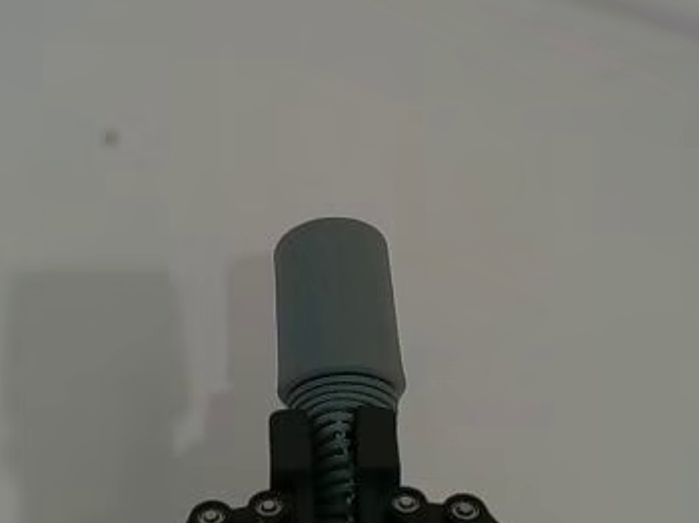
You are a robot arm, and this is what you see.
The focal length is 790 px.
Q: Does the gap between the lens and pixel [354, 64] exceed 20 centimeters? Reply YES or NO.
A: YES.
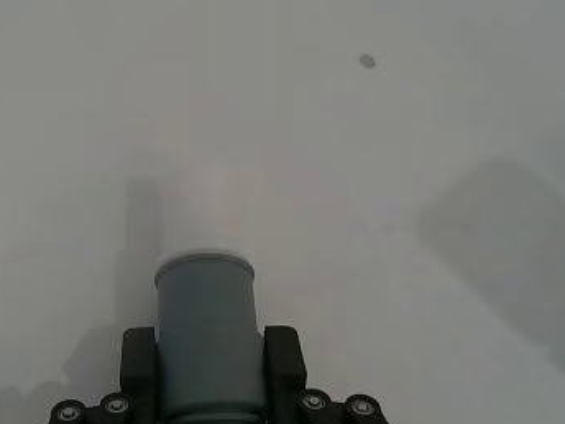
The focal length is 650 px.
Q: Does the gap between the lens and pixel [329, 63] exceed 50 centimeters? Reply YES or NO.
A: NO.
